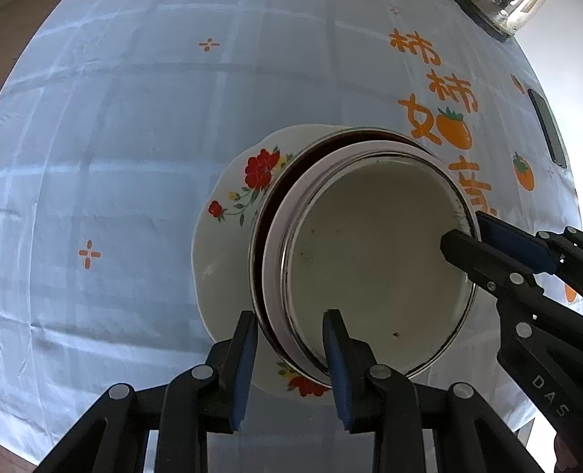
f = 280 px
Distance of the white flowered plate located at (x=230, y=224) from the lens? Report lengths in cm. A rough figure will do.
16 centimeters
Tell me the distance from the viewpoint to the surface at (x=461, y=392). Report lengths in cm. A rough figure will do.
6 centimeters
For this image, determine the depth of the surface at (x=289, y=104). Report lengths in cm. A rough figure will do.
22 centimeters
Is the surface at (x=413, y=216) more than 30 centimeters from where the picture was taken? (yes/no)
no
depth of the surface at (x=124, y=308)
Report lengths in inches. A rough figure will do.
7 inches
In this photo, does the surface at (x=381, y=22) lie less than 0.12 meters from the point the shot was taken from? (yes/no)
no
